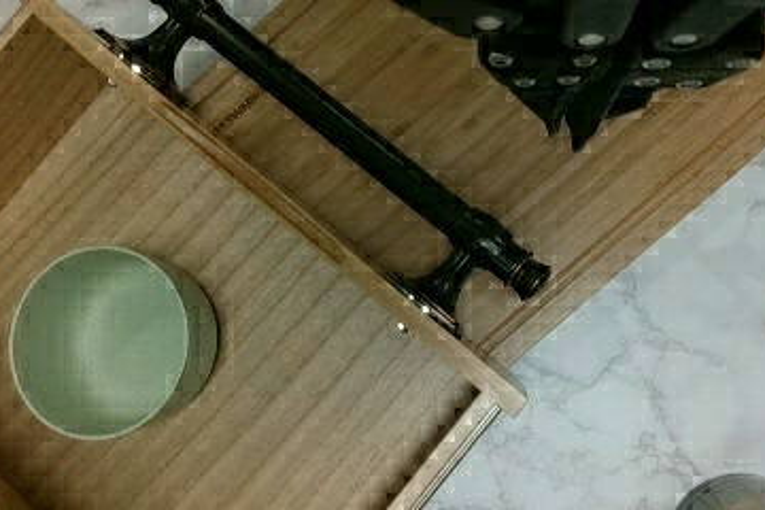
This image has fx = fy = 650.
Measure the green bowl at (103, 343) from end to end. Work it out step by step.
Actual size ≈ 12.0 cm
Edges: (9, 343), (217, 343)
Apparent size = 217 − 9 = 208 px
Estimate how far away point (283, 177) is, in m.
0.444
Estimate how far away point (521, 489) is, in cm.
43.1
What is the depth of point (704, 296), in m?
0.432
